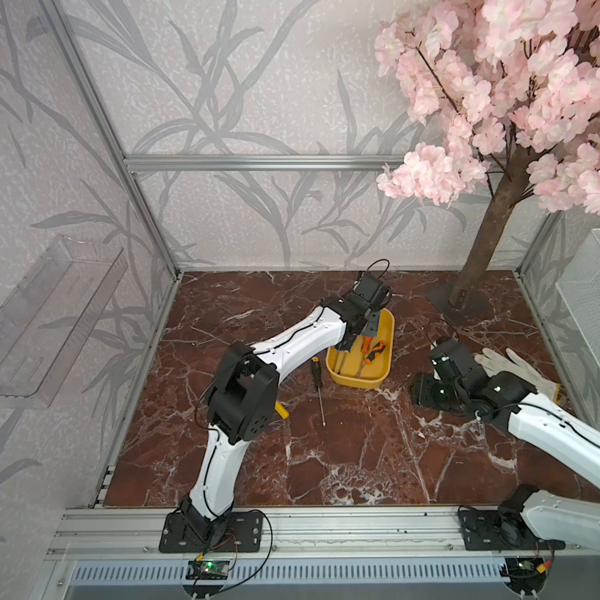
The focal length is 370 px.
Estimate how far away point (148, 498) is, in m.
0.794
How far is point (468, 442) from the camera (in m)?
0.868
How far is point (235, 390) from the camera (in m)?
0.559
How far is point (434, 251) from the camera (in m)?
1.228
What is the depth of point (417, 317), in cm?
110.4
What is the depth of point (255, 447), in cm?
86.4
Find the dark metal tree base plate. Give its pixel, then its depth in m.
(481, 308), 1.126 m
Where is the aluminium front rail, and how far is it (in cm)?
(287, 531), 76.2 cm
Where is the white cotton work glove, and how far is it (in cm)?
(491, 363), 99.8 cm
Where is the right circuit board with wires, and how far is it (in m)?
(528, 574), 0.726 m
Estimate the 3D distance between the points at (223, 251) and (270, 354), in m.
0.762
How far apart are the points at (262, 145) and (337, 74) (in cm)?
25.2
